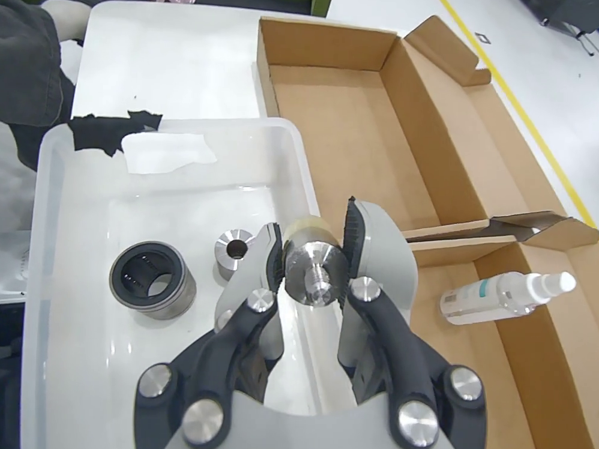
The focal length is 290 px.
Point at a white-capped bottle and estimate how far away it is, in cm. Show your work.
Position in the image: (510, 295)
Opposite edges: (504, 273), (511, 317)
Size in pixels = sqrt((511 - 504)**2 + (317 - 273)**2) = 45 px
Physical size ~ 4.0 cm
Depth = focal length * physical size / size in pixels = 290 * 4.0 / 45 = 25.8 cm
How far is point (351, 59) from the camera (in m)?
0.449
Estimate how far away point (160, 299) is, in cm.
20.5
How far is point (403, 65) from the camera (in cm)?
42.9
